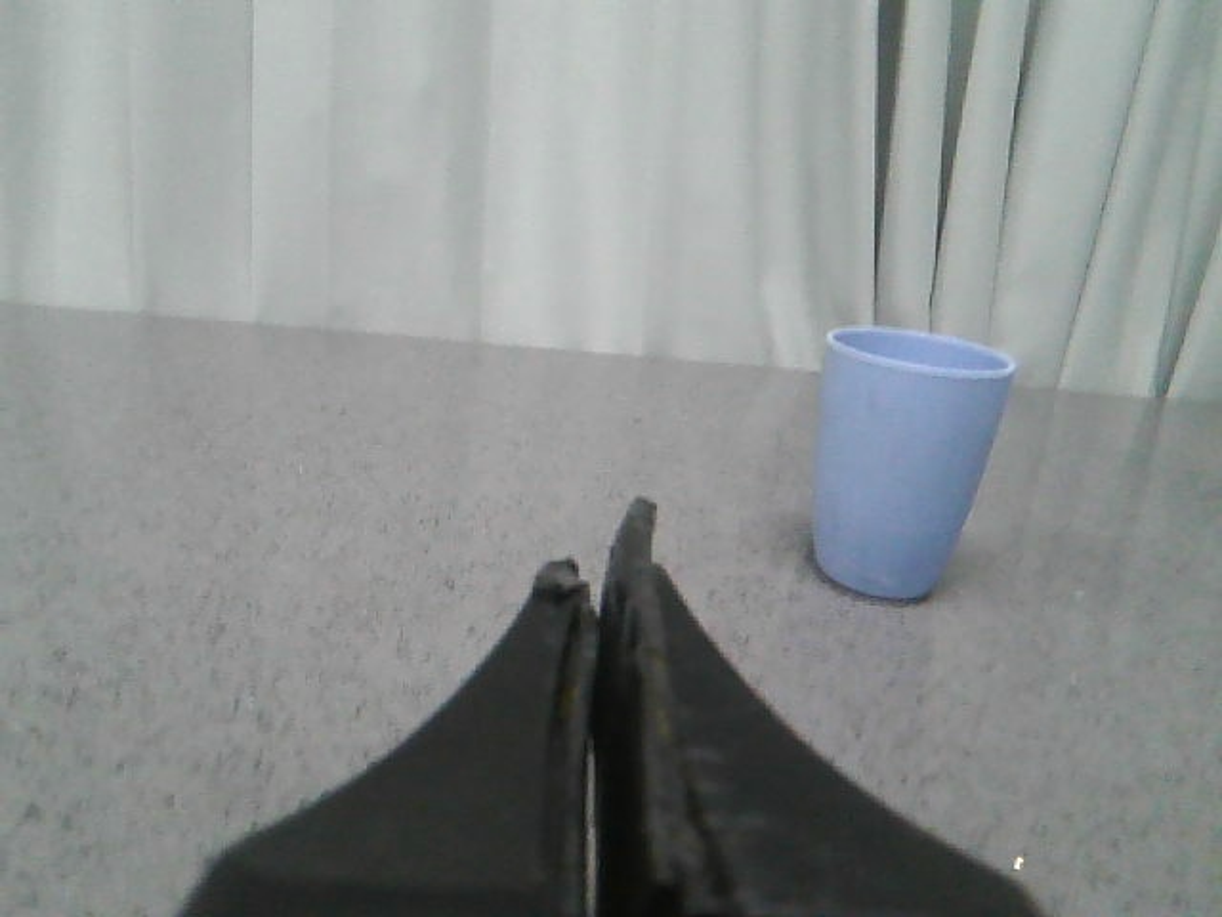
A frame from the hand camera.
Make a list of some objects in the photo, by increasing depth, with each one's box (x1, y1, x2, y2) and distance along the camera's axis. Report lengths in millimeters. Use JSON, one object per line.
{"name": "blue cup", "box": [813, 327, 1016, 600], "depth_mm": 376}
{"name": "white curtain", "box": [0, 0, 1222, 397], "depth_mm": 765}

